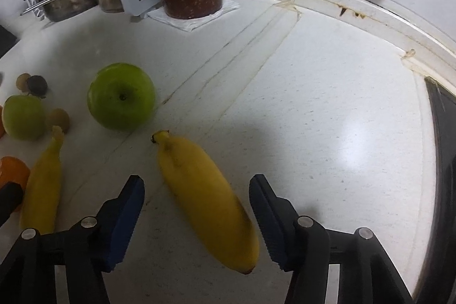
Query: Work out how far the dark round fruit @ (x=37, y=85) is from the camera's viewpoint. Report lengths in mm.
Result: 211
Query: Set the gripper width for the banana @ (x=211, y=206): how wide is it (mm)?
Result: 28
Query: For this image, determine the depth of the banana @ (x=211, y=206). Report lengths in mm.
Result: 106
